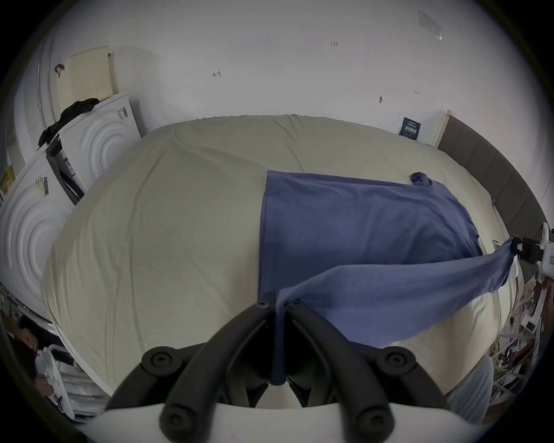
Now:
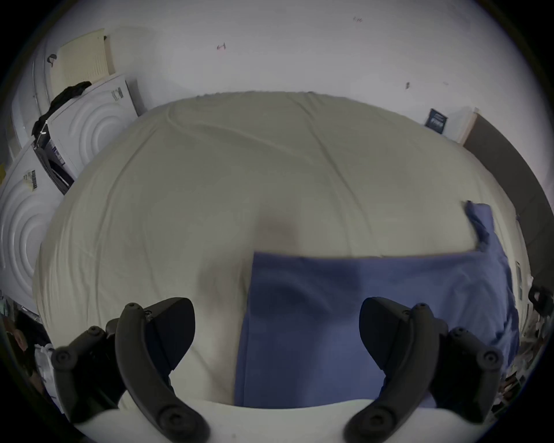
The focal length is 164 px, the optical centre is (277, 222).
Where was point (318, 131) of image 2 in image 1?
[294, 150]
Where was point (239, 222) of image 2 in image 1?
[246, 204]
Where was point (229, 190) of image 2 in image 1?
[238, 188]
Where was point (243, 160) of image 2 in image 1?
[244, 171]
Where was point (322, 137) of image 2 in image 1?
[296, 154]
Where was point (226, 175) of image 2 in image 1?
[235, 180]
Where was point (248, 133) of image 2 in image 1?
[245, 154]
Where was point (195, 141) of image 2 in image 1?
[208, 158]
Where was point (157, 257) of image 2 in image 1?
[195, 226]
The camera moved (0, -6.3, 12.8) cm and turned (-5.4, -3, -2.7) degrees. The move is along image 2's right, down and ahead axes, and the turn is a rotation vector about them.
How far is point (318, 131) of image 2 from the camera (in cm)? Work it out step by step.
Match in image 1: (294, 150)
Lens distortion: too large to triangulate
Depth ≈ 28.5 cm
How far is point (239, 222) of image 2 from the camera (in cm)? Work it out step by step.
Match in image 1: (246, 204)
Lens distortion: small
Without the rotation = (246, 204) rotated by (5.4, 3, 2.7) degrees = (256, 187)
Shift in y = 187 - 222 = -35 px
Pixels from centre = 187 - 222 = -35 px
Depth = (focal length * move down - pixels from centre * move ahead) / shift = (164 * (-6.3) - (-35) * 12.8) / (-35) = (-1033.2 - (-448)) / (-35) = -585.2 / (-35) = 16.7 cm
